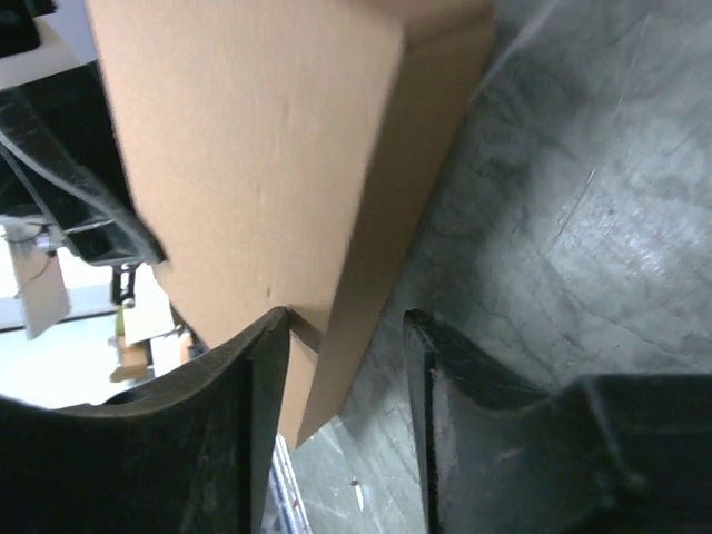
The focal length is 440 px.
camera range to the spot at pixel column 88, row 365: 274 centimetres
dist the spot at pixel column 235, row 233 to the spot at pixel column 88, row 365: 316 centimetres
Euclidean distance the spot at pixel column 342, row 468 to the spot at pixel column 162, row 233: 16 centimetres
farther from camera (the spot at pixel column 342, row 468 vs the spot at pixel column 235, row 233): the spot at pixel column 342, row 468
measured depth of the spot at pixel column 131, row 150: 18 centimetres
